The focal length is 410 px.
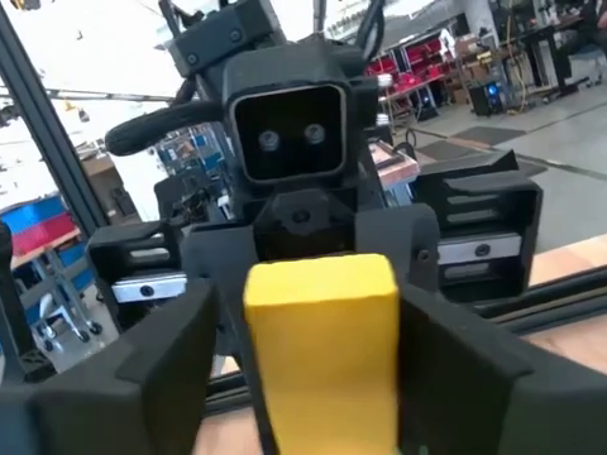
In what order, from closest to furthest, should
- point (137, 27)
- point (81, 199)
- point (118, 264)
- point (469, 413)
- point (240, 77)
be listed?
point (469, 413) < point (240, 77) < point (118, 264) < point (81, 199) < point (137, 27)

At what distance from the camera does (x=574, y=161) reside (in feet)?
11.230

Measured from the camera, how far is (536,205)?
181mm

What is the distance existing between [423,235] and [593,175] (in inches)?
139.10

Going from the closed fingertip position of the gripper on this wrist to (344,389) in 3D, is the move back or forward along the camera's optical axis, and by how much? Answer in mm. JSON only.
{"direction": "back", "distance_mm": 18}

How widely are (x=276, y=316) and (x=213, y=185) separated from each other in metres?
2.035

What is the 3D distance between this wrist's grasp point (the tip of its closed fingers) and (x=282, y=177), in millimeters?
76

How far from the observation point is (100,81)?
4294 mm

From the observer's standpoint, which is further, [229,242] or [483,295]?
[483,295]

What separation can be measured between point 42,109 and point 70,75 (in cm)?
443.0

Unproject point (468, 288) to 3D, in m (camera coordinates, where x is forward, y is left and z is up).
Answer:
(0.198, -0.077, -0.029)

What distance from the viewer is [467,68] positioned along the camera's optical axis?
5.579 m

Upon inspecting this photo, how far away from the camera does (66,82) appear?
405.7 cm

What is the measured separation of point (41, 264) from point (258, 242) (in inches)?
153.19

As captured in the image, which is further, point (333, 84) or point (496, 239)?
point (496, 239)

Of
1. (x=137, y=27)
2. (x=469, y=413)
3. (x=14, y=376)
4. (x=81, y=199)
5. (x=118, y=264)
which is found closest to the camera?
(x=469, y=413)

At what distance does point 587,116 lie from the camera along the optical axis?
446.3cm

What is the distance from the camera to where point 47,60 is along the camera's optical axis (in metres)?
3.907

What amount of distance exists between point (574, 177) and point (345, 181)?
356.5 cm

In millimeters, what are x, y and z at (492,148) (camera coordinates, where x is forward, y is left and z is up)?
(4344, -1926, 815)

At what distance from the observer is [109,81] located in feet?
14.295

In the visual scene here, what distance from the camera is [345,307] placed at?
0.081 meters

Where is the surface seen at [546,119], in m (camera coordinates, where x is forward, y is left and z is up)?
(4.747, -2.695, 1.207)

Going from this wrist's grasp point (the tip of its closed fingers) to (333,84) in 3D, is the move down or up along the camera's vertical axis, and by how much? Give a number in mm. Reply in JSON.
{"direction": "up", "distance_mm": 73}

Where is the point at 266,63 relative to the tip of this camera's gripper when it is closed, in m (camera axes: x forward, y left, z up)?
(0.053, 0.015, 0.084)

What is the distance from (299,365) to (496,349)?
0.128 ft

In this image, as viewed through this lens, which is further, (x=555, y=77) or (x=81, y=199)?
(x=555, y=77)
